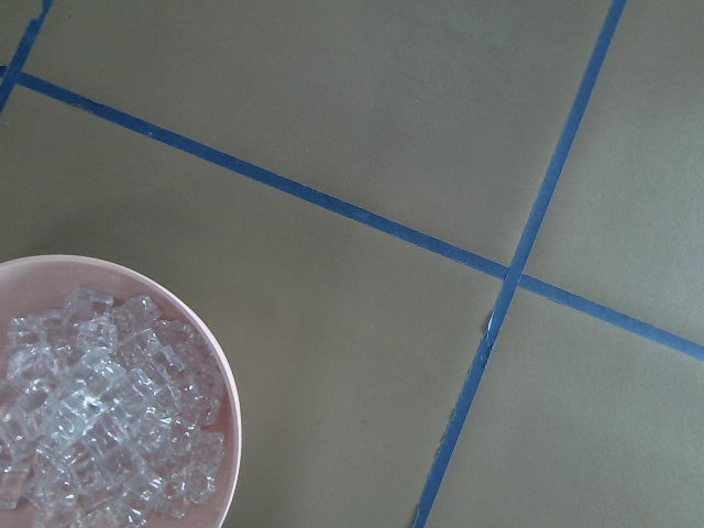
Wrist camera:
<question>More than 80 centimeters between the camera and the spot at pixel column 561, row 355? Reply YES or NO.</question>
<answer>NO</answer>
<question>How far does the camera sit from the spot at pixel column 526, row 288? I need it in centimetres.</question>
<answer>Approximately 37.7 centimeters</answer>
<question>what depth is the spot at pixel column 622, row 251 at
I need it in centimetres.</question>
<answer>Approximately 38.1 centimeters</answer>
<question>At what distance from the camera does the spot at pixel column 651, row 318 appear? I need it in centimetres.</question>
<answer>Approximately 37.8 centimeters</answer>
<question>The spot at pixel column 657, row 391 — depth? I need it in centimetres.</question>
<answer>Approximately 37.5 centimeters</answer>
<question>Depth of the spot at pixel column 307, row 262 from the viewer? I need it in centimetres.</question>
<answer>Approximately 37.5 centimeters</answer>
